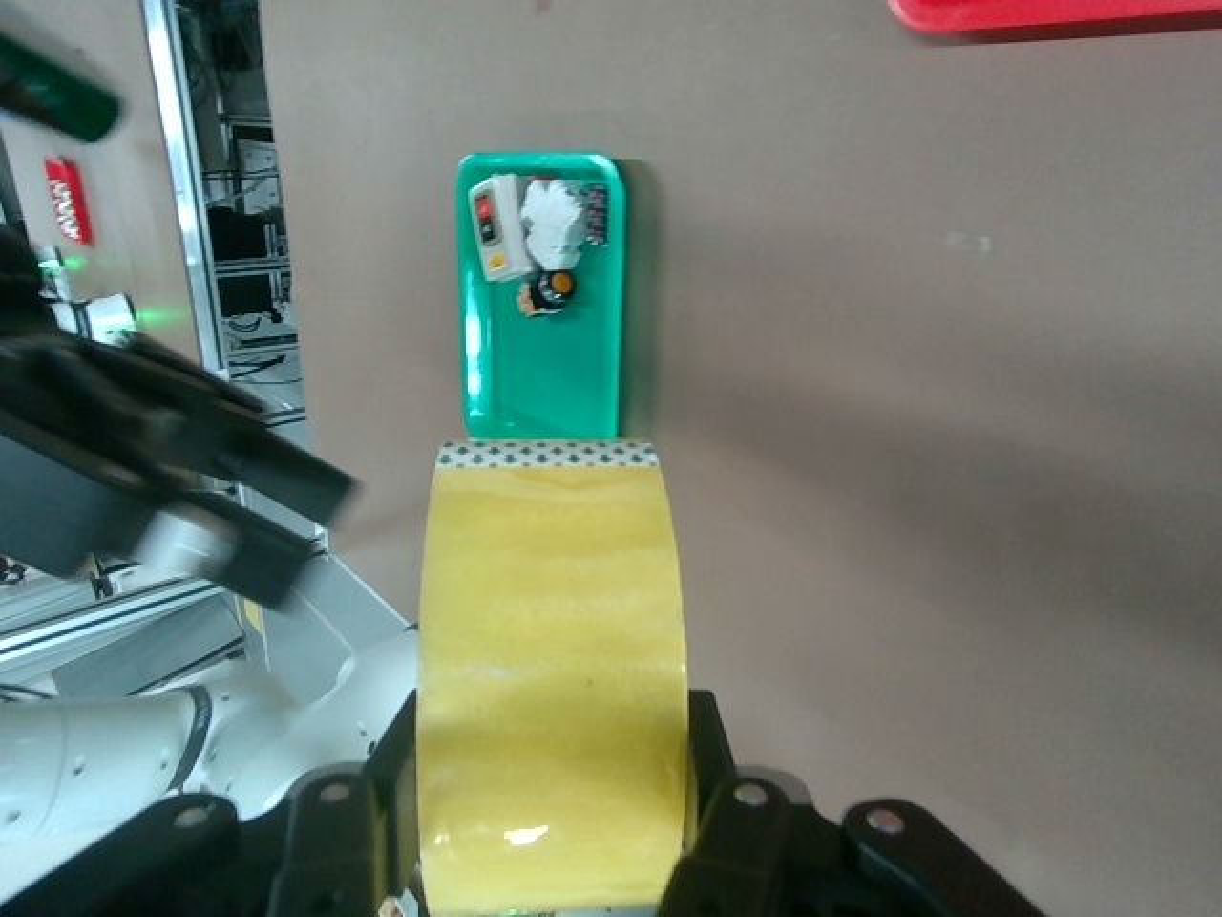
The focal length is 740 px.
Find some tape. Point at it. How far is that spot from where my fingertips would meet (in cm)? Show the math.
Where the fingertips would meet: pixel (567, 730), depth ≈ 16.4 cm
Tape: pixel (554, 650), depth ≈ 15.4 cm
Forward = object depth − fingertip depth = 15.4 − 16.4 = -1.0 cm
Right of the fingertips ≈ -0.2 cm
Down from the fingertips ≈ -2.0 cm
Straight-line distance = √(forward² + right² + down²) = √((-1.0)² + (-0.2)² + (-2.0)²) = 2.2 cm
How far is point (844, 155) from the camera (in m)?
0.53
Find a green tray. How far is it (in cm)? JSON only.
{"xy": [541, 377], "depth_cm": 82.0}
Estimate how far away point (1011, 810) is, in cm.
55.0
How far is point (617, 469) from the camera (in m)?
0.18
